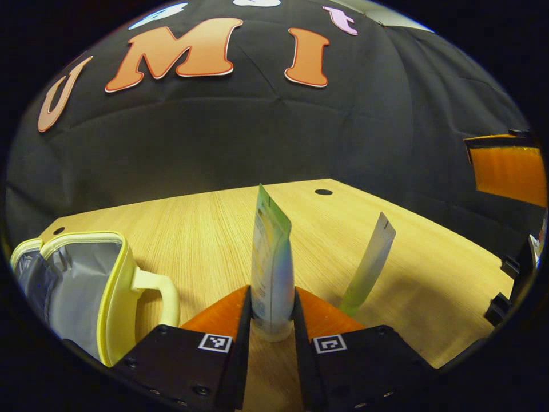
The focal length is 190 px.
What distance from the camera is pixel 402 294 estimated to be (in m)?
0.18

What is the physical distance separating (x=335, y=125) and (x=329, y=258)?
0.55 meters

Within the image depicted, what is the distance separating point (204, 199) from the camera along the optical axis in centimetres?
49.9

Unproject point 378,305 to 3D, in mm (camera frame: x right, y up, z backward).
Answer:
(131, -140, -170)

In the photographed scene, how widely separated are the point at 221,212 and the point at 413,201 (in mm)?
791

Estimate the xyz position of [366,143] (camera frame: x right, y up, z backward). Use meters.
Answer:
(0.394, 0.305, -0.670)

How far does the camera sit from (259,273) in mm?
110

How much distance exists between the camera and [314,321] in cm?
8.6

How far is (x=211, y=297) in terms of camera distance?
19.5cm

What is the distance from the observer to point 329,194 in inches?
21.31

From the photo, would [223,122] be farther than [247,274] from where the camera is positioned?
Yes

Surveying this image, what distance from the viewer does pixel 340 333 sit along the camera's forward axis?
0.226 ft

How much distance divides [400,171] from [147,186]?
1.00 metres

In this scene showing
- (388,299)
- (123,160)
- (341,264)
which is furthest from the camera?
(123,160)

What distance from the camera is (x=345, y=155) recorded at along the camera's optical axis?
2.181 ft

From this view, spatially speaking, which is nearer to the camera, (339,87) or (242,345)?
(242,345)

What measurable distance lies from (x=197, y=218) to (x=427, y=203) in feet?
2.83

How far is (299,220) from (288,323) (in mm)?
289

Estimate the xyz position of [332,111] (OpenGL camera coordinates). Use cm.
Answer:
(20.7, 38.2, -55.1)

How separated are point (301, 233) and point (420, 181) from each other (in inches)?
26.13

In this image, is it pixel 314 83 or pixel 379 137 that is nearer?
pixel 314 83

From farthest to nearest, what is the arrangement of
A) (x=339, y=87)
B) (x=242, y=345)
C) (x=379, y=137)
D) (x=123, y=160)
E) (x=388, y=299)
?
(x=379, y=137)
(x=339, y=87)
(x=123, y=160)
(x=388, y=299)
(x=242, y=345)

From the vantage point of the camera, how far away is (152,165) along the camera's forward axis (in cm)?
44.0
